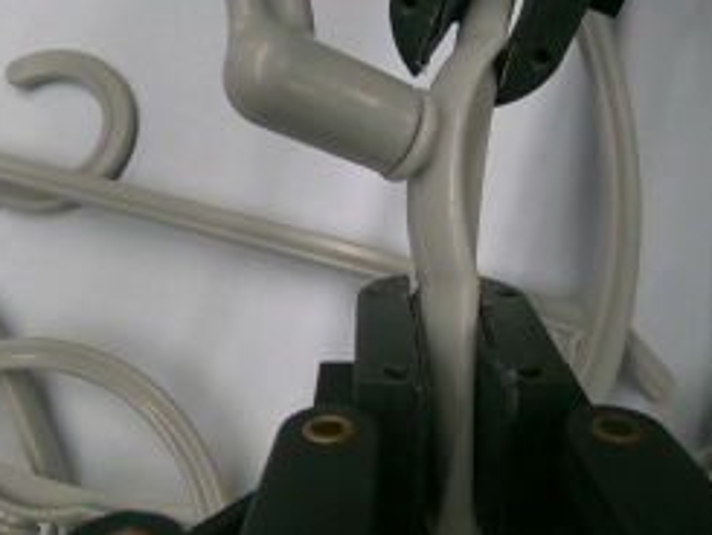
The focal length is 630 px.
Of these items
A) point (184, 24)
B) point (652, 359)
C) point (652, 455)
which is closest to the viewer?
point (652, 455)

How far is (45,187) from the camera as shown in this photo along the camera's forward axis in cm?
22.8

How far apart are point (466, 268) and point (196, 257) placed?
0.153 metres

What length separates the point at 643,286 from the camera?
0.197 meters

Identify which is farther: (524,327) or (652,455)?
(524,327)

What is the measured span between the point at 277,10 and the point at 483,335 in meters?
0.051

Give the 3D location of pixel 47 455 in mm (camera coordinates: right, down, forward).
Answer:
(-99, 61, 203)

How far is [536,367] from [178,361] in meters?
0.158

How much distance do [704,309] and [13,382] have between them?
0.732 feet

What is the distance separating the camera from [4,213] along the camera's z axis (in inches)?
9.20

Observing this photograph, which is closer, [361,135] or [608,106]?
[361,135]

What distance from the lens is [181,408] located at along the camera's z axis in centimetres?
20.8

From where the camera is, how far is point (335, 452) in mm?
68

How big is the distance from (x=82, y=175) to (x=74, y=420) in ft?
0.281

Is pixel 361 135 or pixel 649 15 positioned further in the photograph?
pixel 649 15

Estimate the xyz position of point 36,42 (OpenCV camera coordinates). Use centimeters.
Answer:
(-12.4, -8.7, 25.0)

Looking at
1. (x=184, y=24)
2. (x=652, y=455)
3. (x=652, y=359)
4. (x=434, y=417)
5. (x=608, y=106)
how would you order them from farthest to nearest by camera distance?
(x=184, y=24), (x=608, y=106), (x=652, y=359), (x=434, y=417), (x=652, y=455)

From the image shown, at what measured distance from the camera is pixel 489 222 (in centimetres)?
21.0

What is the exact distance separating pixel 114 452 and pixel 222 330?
53 mm

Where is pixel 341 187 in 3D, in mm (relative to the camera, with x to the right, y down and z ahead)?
(-5, -27, 220)

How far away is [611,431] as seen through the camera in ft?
0.232

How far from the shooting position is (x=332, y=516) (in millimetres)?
58

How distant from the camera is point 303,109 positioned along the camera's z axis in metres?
0.066
